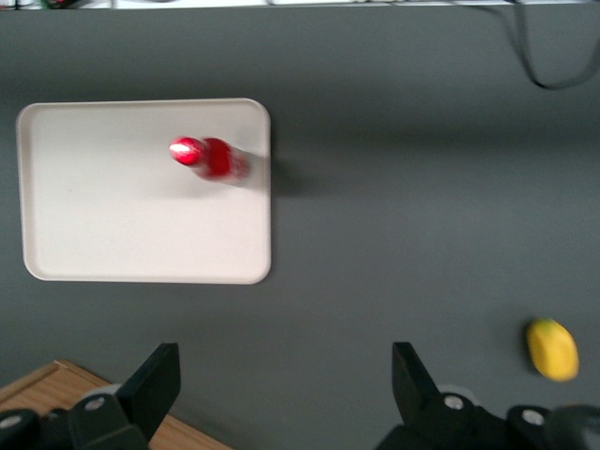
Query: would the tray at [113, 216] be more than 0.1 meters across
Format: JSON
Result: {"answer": true}
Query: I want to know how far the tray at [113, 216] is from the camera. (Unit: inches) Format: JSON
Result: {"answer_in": 21.4}
